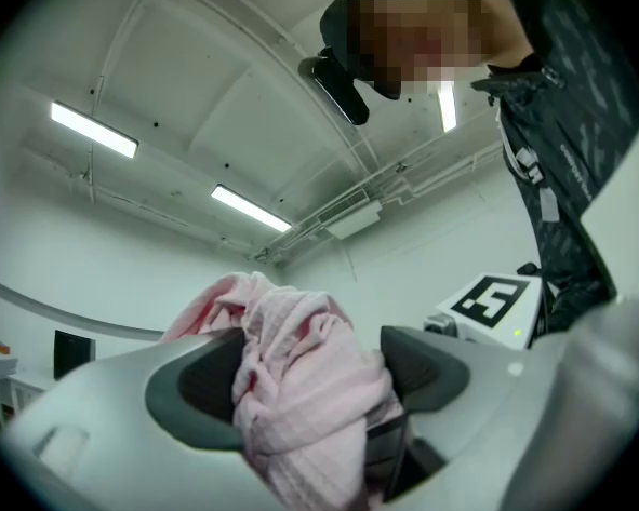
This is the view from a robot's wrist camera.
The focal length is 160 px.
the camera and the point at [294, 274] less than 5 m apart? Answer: yep
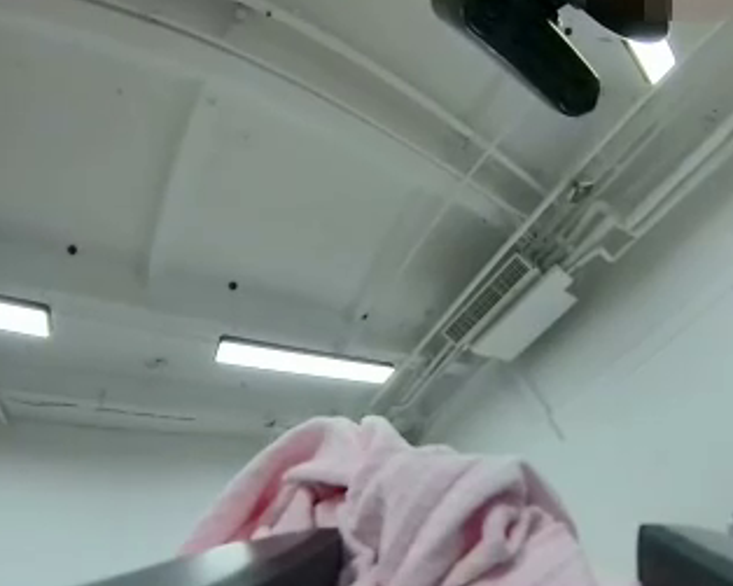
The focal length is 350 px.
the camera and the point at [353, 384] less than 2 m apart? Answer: nope
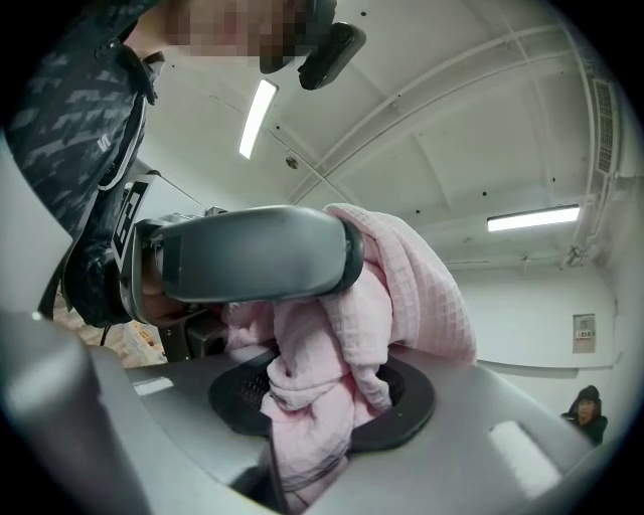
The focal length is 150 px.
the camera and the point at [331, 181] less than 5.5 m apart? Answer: yep
